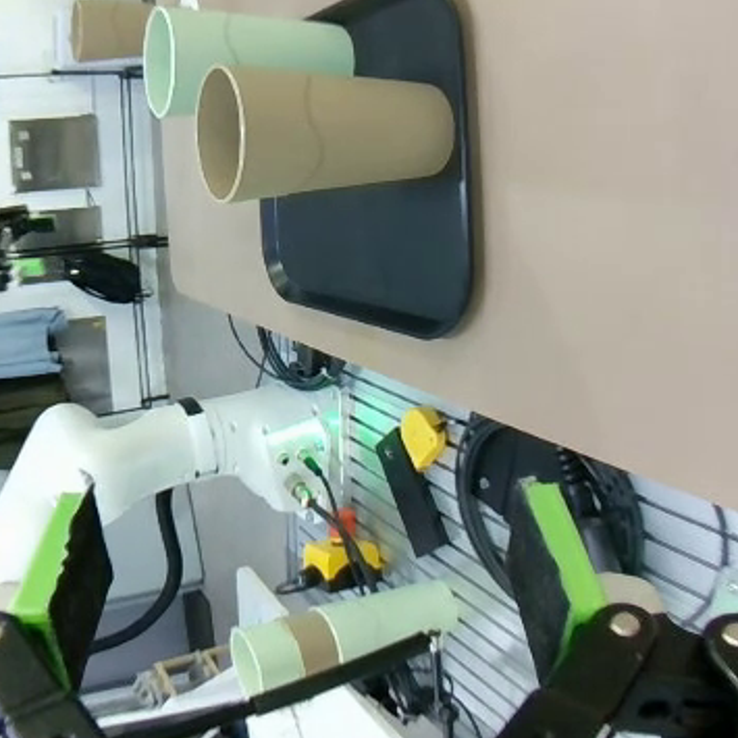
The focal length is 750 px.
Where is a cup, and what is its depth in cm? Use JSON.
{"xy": [277, 134], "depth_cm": 42.6}
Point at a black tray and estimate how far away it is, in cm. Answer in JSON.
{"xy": [379, 254], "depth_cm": 60.1}
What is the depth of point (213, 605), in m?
4.502
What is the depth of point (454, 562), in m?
0.794
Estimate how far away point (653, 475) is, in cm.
36.8
